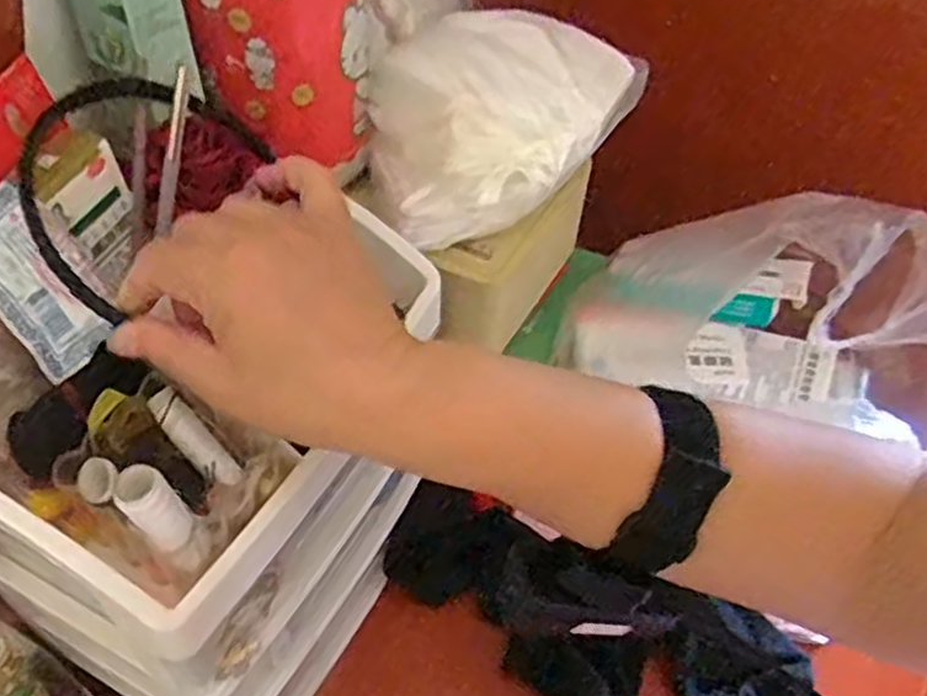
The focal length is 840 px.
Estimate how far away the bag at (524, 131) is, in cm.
49.3
